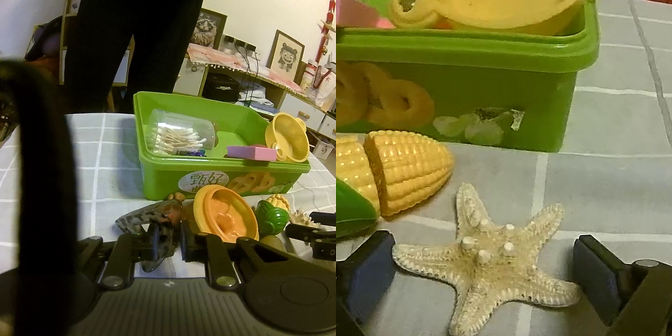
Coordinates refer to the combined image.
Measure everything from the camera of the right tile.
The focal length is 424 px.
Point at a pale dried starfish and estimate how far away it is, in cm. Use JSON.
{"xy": [489, 272], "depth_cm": 14.9}
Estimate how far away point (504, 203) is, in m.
0.180
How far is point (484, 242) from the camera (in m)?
0.157
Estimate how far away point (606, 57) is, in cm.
27.2
